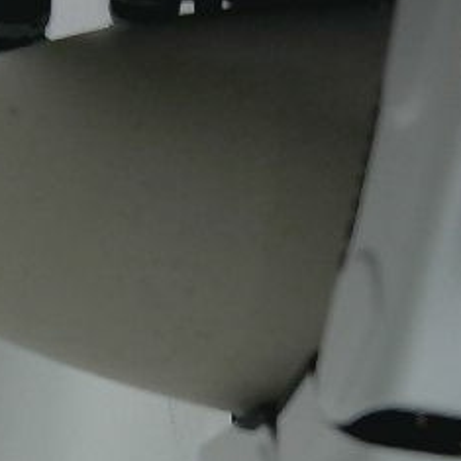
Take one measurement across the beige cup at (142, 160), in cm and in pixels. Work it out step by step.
Physical size ≈ 5.1 cm
Opposite edges: (100, 375), (170, 26)
Size in pixels = √((170 - 100)² + (375 - 26)²) = 356 px
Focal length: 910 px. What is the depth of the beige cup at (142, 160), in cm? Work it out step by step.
Depth = focal length × physical size / size in pixels = 910 × 5.1 / 356 = 13.0 cm
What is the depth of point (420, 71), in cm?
8.0
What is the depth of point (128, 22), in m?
0.139
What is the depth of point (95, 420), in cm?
58.1
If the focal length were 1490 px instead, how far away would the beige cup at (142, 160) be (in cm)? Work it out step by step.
Depth = focal length × physical size / size in pixels = 1490 × 5.1 / 356 = 21.3 cm
